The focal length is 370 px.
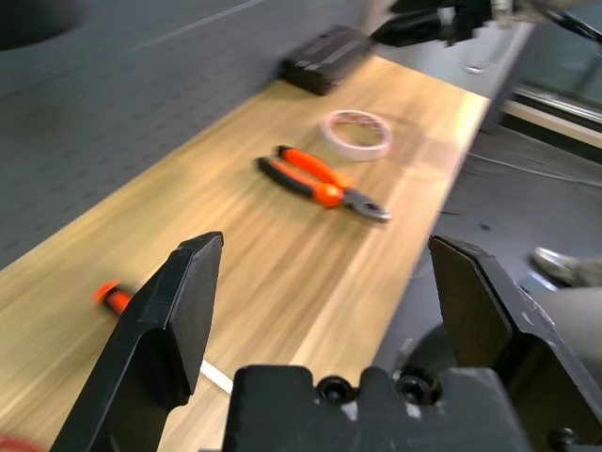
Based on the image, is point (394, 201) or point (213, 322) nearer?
point (213, 322)

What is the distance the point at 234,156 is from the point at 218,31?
133 mm

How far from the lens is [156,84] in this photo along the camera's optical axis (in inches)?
13.87

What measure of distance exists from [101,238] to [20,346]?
0.103 meters

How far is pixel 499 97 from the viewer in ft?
5.077

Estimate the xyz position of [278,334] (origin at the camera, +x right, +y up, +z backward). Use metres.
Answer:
(-0.016, -0.085, -0.288)

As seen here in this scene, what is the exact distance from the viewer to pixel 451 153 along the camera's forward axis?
1.603ft

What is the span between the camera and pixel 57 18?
146 millimetres

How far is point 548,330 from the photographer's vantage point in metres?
0.076

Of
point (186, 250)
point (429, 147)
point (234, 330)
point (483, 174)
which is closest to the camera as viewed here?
point (186, 250)

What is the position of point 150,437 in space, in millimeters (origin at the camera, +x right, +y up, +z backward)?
(-32, -46, -79)

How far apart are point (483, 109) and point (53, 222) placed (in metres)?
0.605

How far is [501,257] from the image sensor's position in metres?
1.174

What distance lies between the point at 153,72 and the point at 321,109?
246 mm

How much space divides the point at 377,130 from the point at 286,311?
0.305 m

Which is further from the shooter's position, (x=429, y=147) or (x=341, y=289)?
(x=429, y=147)

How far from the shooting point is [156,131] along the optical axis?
0.380 meters

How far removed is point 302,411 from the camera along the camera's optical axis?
0.182ft

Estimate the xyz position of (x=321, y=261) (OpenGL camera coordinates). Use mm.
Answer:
(20, -33, -343)

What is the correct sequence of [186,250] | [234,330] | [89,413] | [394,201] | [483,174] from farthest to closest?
[483,174], [394,201], [234,330], [186,250], [89,413]

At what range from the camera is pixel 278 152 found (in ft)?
1.412

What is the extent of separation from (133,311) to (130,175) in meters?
0.330

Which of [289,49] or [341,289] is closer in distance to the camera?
[341,289]
